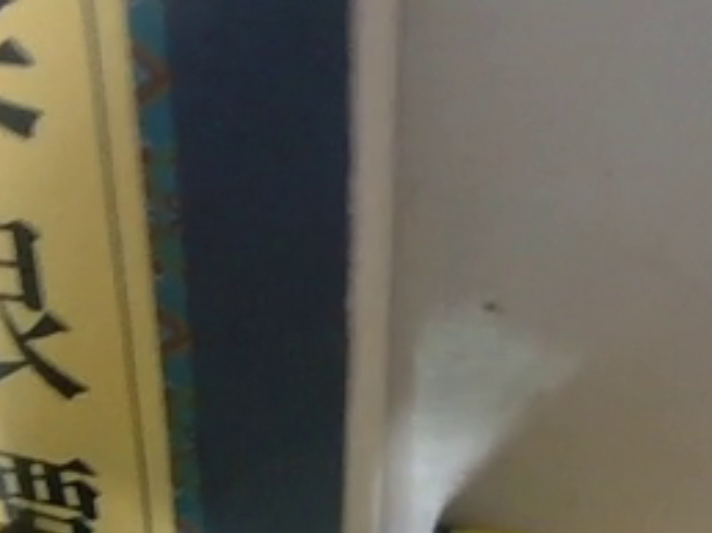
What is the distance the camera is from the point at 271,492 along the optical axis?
82 millimetres

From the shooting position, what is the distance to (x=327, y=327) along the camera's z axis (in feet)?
0.242

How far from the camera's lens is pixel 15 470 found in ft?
0.281

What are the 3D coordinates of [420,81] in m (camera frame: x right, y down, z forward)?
(0.004, -0.012, 0.073)

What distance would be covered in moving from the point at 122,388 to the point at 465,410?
0.088 feet

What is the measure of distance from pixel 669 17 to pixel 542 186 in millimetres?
14

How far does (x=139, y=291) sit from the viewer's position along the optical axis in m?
0.074

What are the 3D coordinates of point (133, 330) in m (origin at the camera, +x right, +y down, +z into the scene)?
(-0.016, 0.004, 0.076)

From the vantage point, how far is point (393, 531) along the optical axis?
3.77 inches

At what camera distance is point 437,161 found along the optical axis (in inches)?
3.00

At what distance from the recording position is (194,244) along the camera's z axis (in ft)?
0.235

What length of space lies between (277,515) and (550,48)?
0.040 metres

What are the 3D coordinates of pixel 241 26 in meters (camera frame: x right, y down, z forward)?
(-0.007, -0.014, 0.063)

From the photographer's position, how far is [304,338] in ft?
0.244

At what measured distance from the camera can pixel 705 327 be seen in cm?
7.8

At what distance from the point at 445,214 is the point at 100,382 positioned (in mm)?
28
